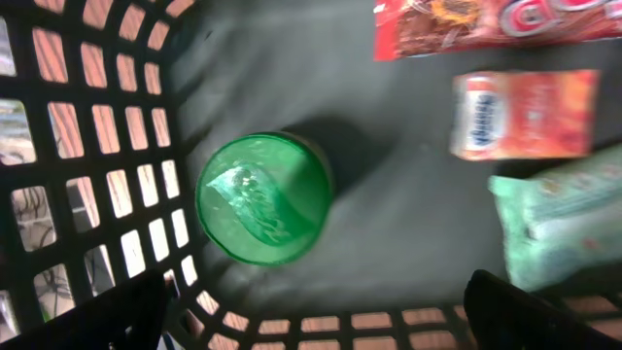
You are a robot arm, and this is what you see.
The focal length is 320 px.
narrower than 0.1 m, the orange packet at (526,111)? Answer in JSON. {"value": true}
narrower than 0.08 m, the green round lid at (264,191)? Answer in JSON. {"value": true}
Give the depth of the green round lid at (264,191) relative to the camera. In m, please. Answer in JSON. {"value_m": 0.150}
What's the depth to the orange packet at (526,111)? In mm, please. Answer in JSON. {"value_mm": 189}
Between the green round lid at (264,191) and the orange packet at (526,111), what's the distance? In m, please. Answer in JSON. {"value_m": 0.163}
